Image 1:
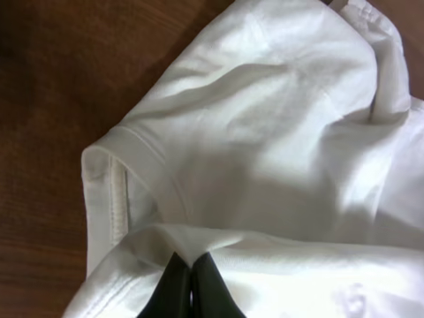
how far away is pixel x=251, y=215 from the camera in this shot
0.197 m.
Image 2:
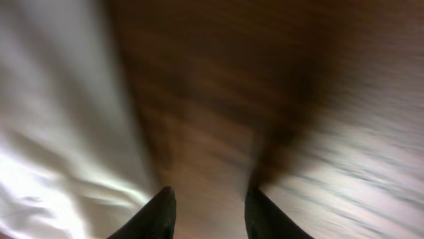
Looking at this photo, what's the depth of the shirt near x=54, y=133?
0.122 m.
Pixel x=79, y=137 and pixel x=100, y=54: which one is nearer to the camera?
Pixel x=100, y=54.
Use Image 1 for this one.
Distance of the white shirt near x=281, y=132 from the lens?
0.205 m.
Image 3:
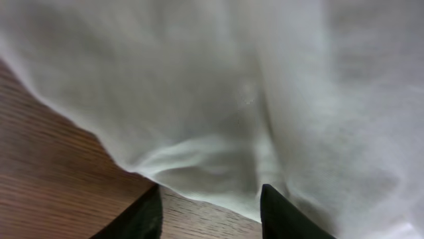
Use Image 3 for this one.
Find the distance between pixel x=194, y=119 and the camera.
0.088 m.
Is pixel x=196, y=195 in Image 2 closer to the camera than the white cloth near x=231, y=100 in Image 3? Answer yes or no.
No.
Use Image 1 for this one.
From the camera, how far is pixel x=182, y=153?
0.176 m.
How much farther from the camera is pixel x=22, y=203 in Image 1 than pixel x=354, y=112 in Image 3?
0.040 m.
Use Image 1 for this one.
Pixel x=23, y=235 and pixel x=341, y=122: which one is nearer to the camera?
Pixel x=23, y=235.
